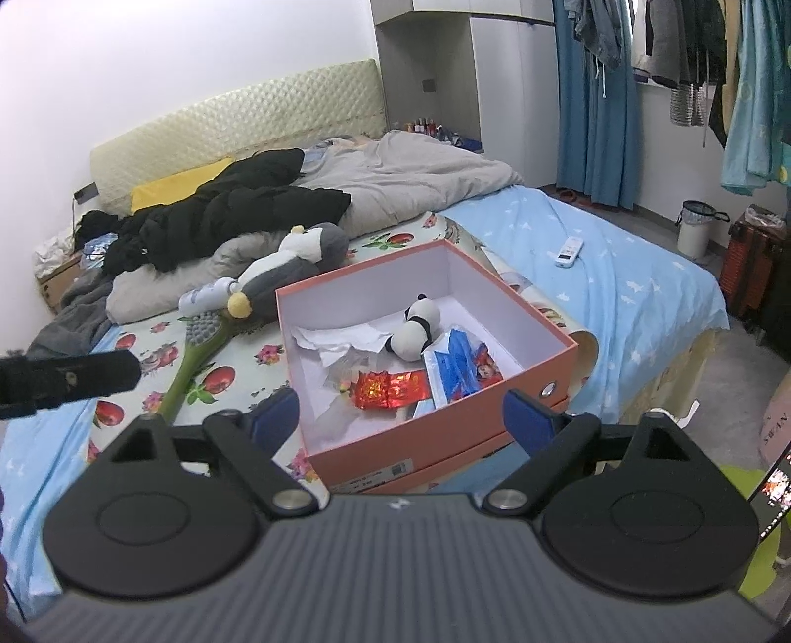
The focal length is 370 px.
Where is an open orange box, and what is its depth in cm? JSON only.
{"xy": [435, 436], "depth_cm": 35.2}
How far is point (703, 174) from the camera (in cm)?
155.3
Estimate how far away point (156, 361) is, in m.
0.65
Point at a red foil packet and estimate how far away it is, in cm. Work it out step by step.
Position in the image: (391, 389)
Endpoints: (350, 392), (429, 388)
Apparent size = √((429 - 350)² + (392 - 388)²) = 79 px
True size ≈ 10.9 cm
Distance from the camera = focal length × true size / apparent size = 370 × 10.9 / 79 = 51.1 cm
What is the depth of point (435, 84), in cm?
216.6
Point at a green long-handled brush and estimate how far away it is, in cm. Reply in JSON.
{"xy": [196, 361], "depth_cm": 61.1}
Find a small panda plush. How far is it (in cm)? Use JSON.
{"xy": [418, 332], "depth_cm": 55.3}
